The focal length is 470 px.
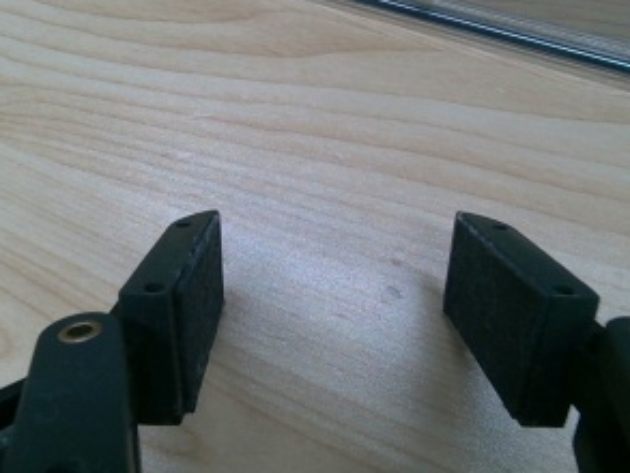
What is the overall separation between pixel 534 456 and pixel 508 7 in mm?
142

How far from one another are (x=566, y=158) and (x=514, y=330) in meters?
0.078

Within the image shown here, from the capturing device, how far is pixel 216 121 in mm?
134

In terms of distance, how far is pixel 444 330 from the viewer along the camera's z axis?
10.6cm

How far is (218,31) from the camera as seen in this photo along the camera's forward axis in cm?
15.4

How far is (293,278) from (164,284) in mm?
48

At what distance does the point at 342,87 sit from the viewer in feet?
0.466

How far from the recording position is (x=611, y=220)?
0.121 meters

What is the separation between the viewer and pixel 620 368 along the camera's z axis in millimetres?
60

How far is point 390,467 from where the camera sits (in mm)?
92

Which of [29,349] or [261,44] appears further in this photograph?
[261,44]

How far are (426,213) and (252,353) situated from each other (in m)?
0.056

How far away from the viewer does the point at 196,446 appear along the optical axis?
0.092 meters

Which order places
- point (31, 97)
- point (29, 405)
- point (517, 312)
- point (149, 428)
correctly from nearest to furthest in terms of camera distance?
1. point (29, 405)
2. point (517, 312)
3. point (149, 428)
4. point (31, 97)

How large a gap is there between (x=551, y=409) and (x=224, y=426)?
60 mm

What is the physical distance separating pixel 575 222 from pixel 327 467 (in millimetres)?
85

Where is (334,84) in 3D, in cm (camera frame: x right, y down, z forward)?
(0.6, -4.6, 14.2)

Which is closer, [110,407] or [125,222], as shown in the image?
[110,407]

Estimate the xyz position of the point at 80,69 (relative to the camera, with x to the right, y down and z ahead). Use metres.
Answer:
(-0.074, -0.053, 0.144)

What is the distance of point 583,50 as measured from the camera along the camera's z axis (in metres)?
0.152

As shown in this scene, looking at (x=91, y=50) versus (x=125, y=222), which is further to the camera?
(x=91, y=50)

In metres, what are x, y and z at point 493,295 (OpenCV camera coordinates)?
(0.030, 0.010, 0.079)

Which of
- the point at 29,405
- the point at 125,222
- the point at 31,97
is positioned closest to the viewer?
the point at 29,405
